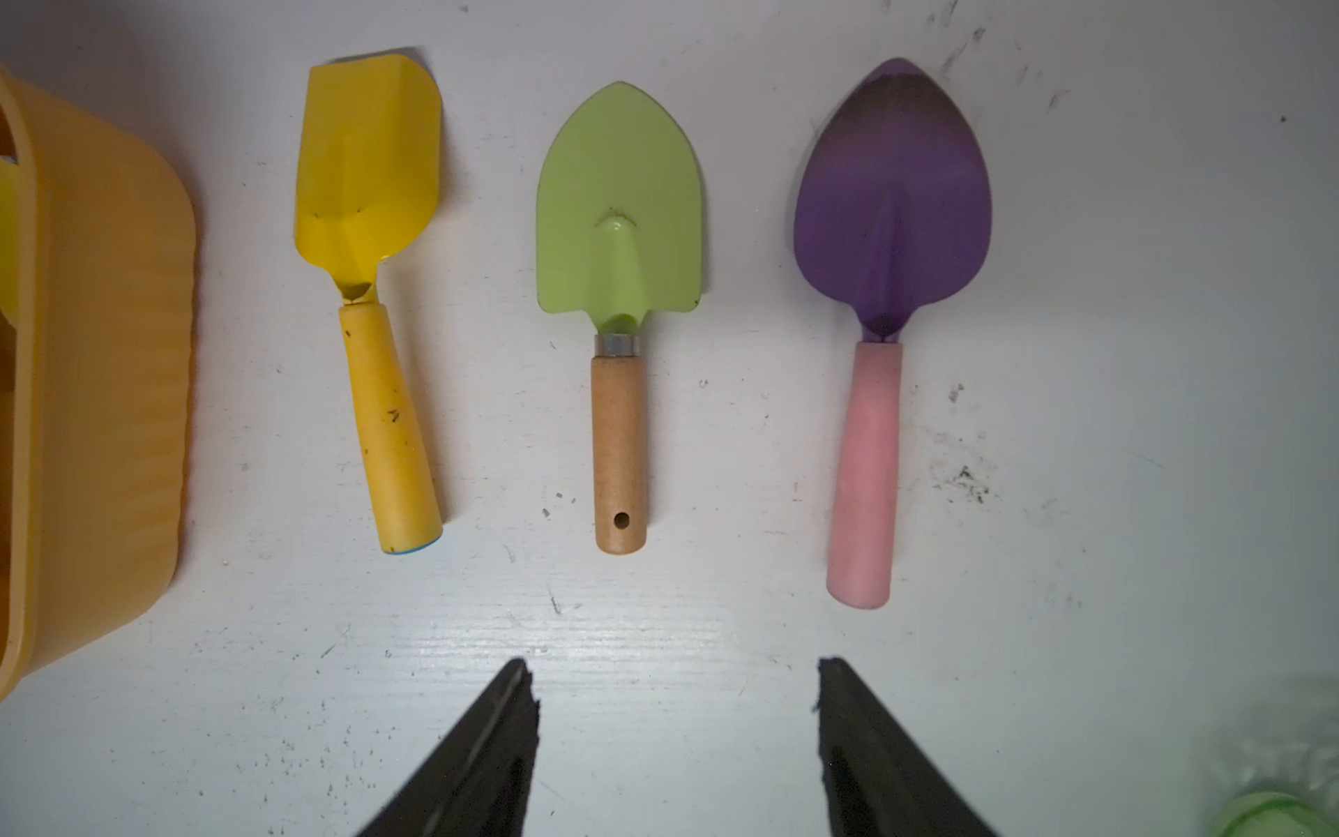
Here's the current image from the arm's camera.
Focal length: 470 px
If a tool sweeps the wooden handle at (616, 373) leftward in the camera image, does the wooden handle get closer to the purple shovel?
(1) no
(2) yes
1
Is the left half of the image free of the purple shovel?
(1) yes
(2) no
1
